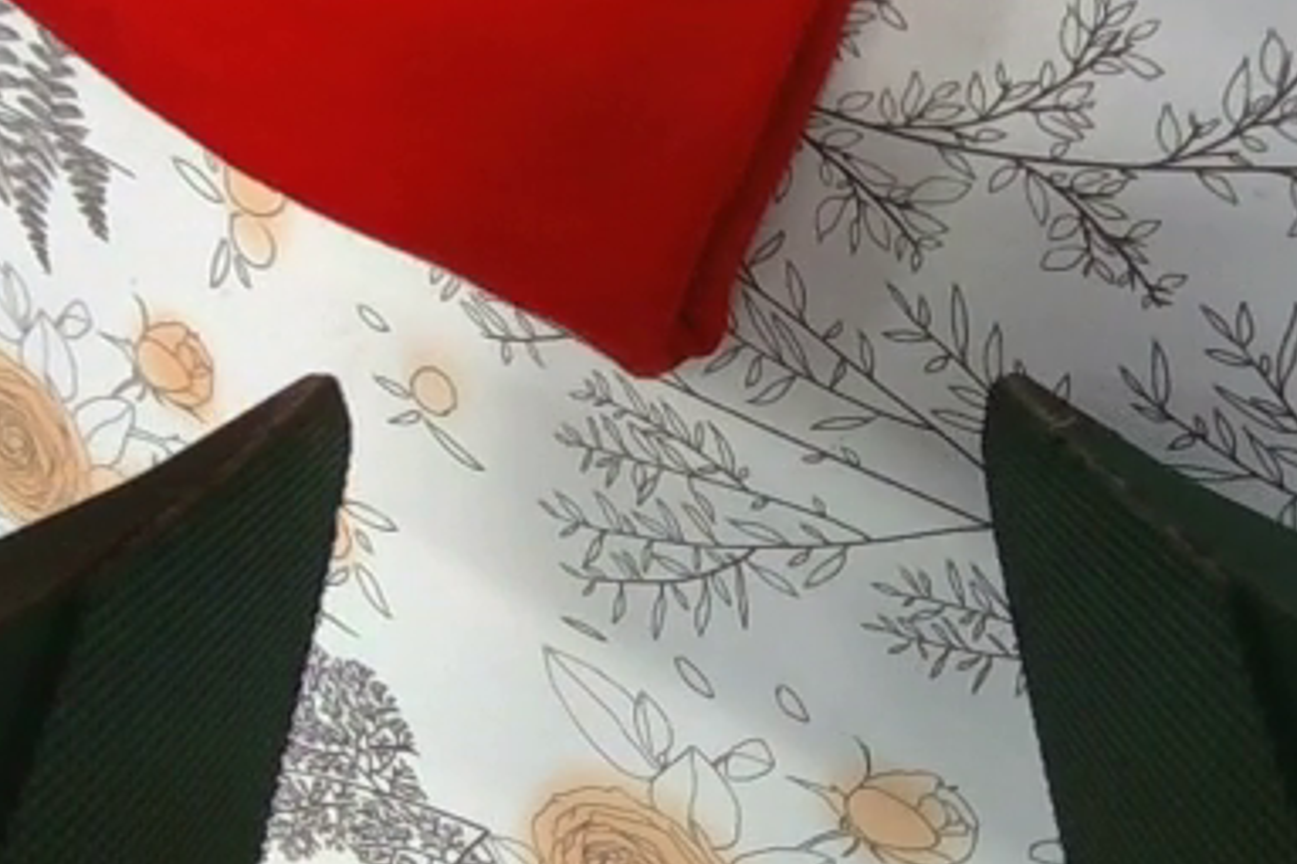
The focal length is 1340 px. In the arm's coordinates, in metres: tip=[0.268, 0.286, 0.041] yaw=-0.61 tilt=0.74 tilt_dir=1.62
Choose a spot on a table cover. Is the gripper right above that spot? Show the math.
Table cover: pixel (1288, 103)
Where the gripper would land: (762, 332)
Gap right in the image ≈ 0.058 m
Gap up in the image ≈ 0.036 m
Image right, in the arm's axes = (cos(yaw), sin(yaw)) = (cos(-0.61), sin(-0.61)) = (0.820, -0.573)
Image up, in the arm's axes = (-sin(yaw), cos(yaw)) = (0.573, 0.820)
Move = gap right * image right + gap up * image up = 0.058 * (0.820, -0.573) + 0.036 * (0.573, 0.820) = (0.068, -0.004) m
Target = tip + move = (0.268, 0.286) + (0.068, -0.004) = (0.336, 0.282) m
Length of the move = sqrt(0.068^2 + (-0.004)^2) = 0.068 m
Lined up (within 0.02 m)? 0.068 >= 0.02, so no
